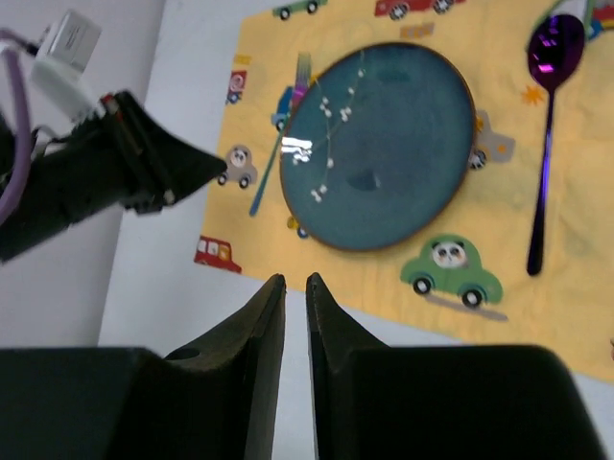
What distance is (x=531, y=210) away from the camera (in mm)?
307

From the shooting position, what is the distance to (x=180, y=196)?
33.2cm

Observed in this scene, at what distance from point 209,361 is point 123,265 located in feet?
2.221

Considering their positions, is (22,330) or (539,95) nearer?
(539,95)

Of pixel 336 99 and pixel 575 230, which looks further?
pixel 336 99

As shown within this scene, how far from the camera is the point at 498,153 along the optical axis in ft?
1.066

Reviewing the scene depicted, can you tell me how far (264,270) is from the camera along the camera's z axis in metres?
0.471

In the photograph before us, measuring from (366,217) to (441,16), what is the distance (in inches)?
8.32

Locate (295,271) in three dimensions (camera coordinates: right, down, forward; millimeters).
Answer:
(-15, 45, 442)

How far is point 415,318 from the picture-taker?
35.3 cm

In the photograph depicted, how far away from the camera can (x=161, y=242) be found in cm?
60.7

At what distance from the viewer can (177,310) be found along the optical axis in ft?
1.847

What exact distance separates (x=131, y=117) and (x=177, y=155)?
0.172 feet

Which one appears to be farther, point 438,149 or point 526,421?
point 438,149

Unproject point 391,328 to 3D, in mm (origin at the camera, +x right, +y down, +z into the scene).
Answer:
(80, 92, 367)

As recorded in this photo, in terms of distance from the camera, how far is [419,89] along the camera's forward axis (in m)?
0.362

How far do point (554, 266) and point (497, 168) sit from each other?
93mm
